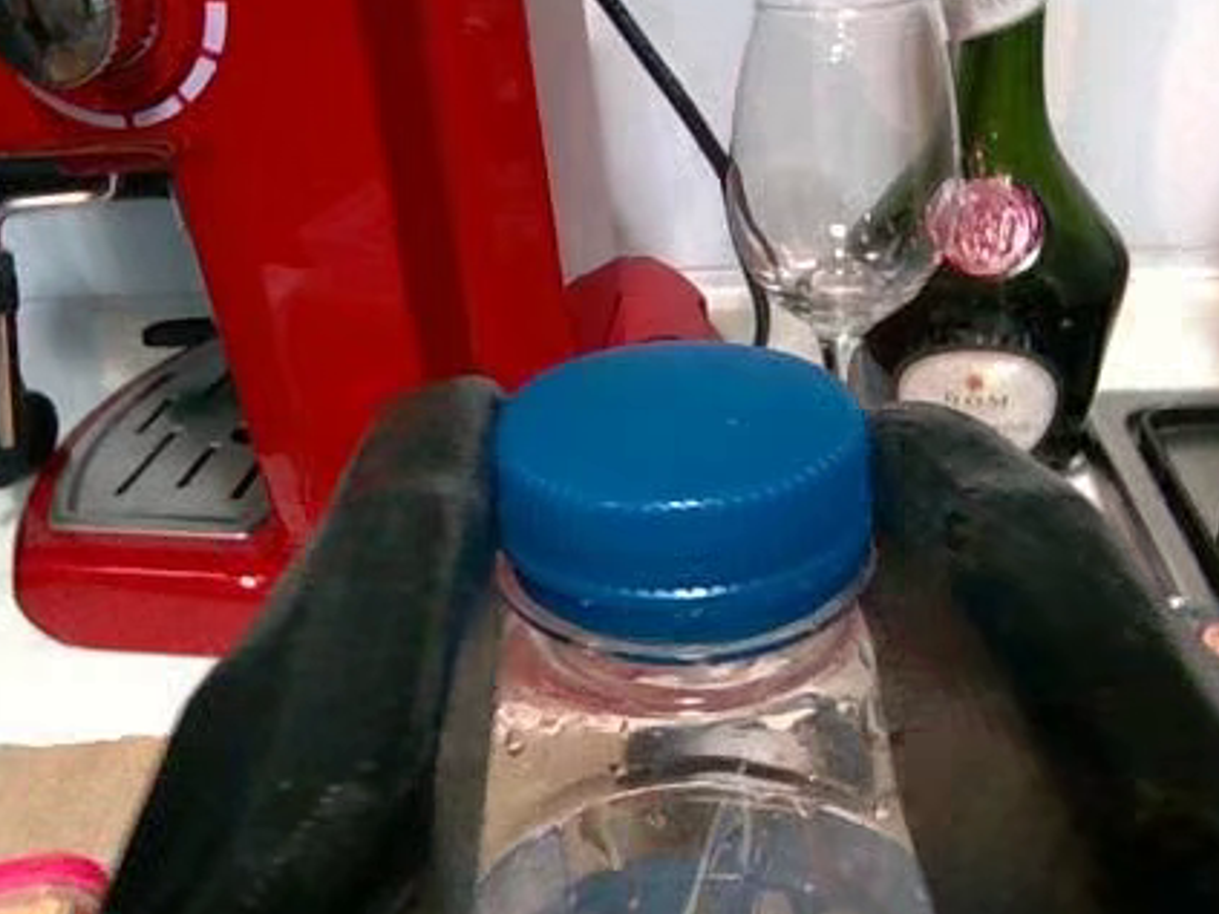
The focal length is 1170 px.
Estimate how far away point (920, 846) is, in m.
0.086
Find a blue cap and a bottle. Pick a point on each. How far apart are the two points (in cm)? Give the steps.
Blue cap: pixel (681, 480), depth ≈ 8.2 cm
Bottle: pixel (1001, 341), depth ≈ 41.2 cm
Gap across the image ≈ 14.2 cm
Depth gap = 41.2 - 8.2 = 33.0 cm
Straight-line distance = √(gap across the image² + depth gap²) = √(14.2² + 33.0²) = 35.9 cm
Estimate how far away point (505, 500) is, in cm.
8.6
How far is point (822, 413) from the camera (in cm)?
9.1
